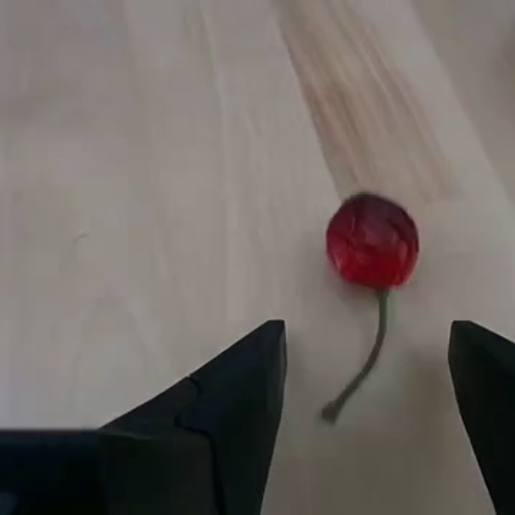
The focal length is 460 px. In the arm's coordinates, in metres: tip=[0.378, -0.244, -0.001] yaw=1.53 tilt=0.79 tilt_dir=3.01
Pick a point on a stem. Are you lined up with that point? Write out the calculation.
Stem: pixel (331, 412)
Spot straight below the gripper: (355, 345)
Error right in the picture: about -0.006 m
Error up in the picture: about -0.016 m
Picture right, in the arm's axes = (cos(yaw), sin(yaw)) = (cos(1.53), sin(1.53)) = (0.041, 0.999)
Picture up, in the arm's axes = (-sin(yaw), cos(yaw)) = (-0.999, 0.041)
Move = error right * picture right + error up * picture up = -0.006 * (0.041, 0.999) + (-0.016) * (-0.999, 0.041) = (0.016, -0.007) m
Goal = tip + move = (0.378, -0.244) + (0.016, -0.007) = (0.394, -0.251) m
Length of the move = sqrt(0.016^2 + (-0.007)^2) = 0.017 m
Lined up (within 0.02 m)? 0.017 < 0.02, so yes
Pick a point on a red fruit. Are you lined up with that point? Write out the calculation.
Red fruit: pixel (372, 233)
Spot straight below the gripper: (355, 345)
Error right in the picture: about 0.004 m
Error up in the picture: about 0.025 m
Picture right, in the arm's axes = (cos(yaw), sin(yaw)) = (cos(1.53), sin(1.53)) = (0.041, 0.999)
Picture up, in the arm's axes = (-sin(yaw), cos(yaw)) = (-0.999, 0.041)
Move = error right * picture right + error up * picture up = 0.004 * (0.041, 0.999) + 0.025 * (-0.999, 0.041) = (-0.025, 0.005) m
Goal = tip + move = (0.378, -0.244) + (-0.025, 0.005) = (0.353, -0.239) m
Length of the move = sqrt((-0.025)^2 + 0.005^2) = 0.025 m
Lined up (within 0.02 m)? 0.025 >= 0.02, so no
